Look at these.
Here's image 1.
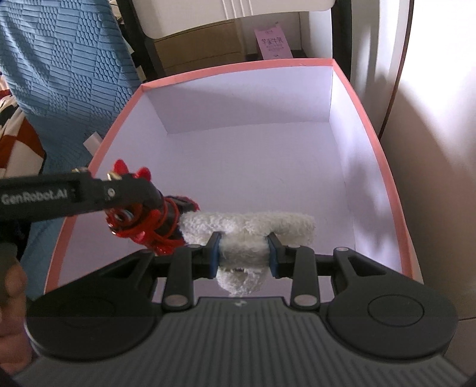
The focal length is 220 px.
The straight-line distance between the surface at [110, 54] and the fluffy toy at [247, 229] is 37.3 cm.
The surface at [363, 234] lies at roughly 19.8 cm from the camera.
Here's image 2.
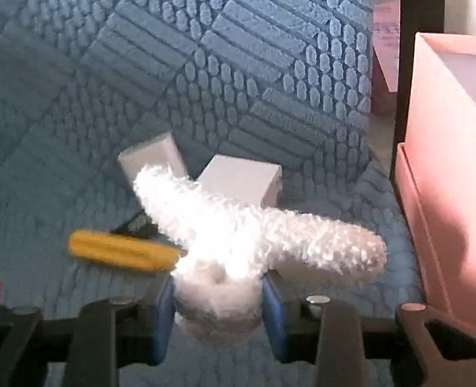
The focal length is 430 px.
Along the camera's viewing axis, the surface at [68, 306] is 27.1 cm out.
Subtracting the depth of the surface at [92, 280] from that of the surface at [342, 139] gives 4.5 cm.
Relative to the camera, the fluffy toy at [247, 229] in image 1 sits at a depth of 13.0 cm.
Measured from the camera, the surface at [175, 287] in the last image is 12.4 cm away.
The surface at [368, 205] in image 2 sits 32.5 cm from the camera.
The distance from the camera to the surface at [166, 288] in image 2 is 11.5 cm.
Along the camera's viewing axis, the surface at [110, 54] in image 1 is 27.5 cm out.
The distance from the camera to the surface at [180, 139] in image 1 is 36.8 cm.
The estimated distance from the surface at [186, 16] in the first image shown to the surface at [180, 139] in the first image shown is 21.2 cm.
